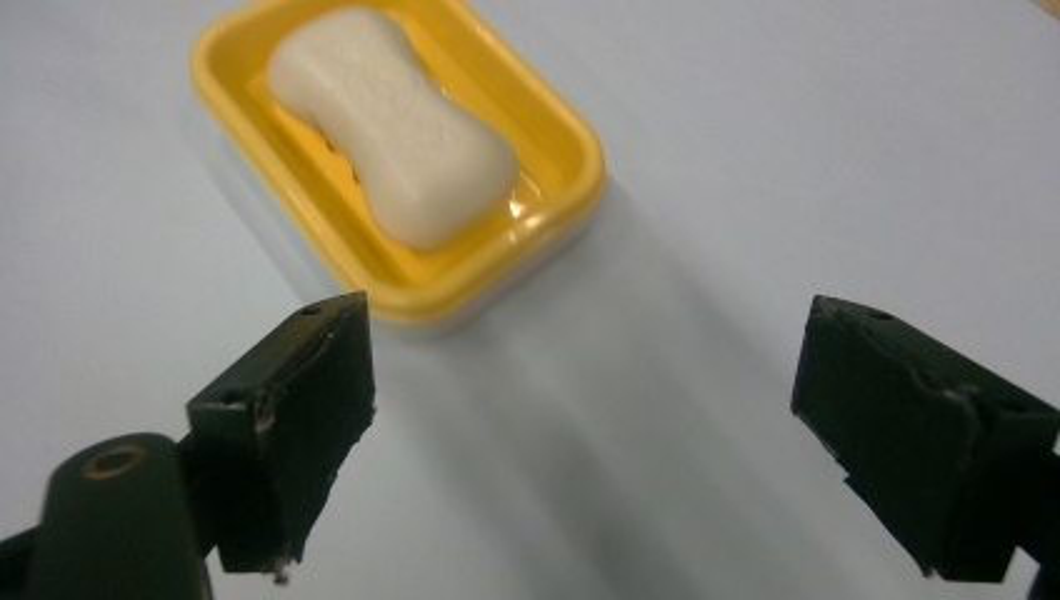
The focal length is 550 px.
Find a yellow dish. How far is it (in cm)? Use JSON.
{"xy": [421, 286], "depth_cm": 15.6}
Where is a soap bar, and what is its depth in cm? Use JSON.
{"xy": [436, 166], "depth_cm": 16.3}
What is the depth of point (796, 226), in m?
0.217
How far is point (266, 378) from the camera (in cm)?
6.6
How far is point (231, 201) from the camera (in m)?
0.200
